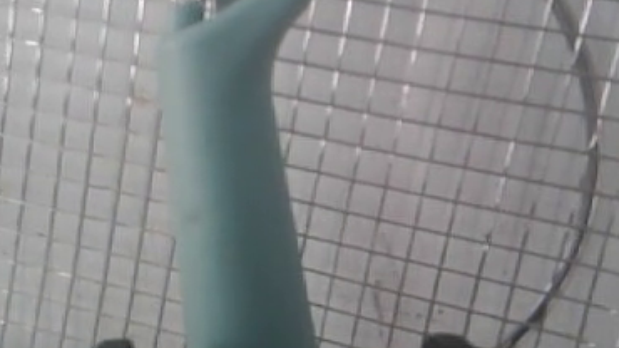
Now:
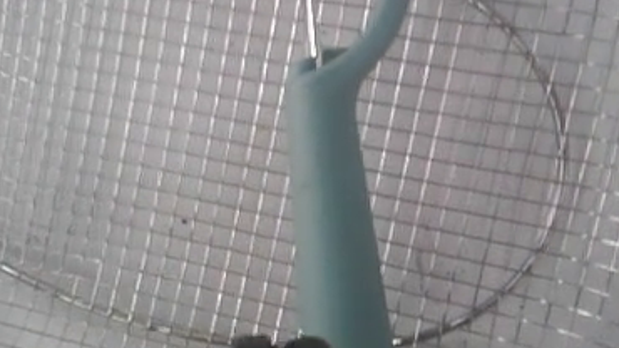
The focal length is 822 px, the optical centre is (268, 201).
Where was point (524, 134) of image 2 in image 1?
[535, 116]
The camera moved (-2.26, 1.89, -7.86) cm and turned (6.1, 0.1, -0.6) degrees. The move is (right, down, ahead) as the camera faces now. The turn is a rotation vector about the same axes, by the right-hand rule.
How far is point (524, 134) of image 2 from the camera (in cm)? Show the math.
In image 1: (535, 116)
Lens distortion: small
Without the rotation = (535, 116) rotated by (-6.1, -0.1, 0.6) degrees = (532, 207)
Shift in y = 207 - 134 = 73 px
Pixels from centre = 207 - 201 = 6 px
Depth = (focal length * move down - pixels from centre * move ahead) / shift = (822 * 1.89 - 6 * (-7.86)) / 73 = (1553.58 - (-47.16)) / 73 = 1600.74 / 73 = 21.9 cm
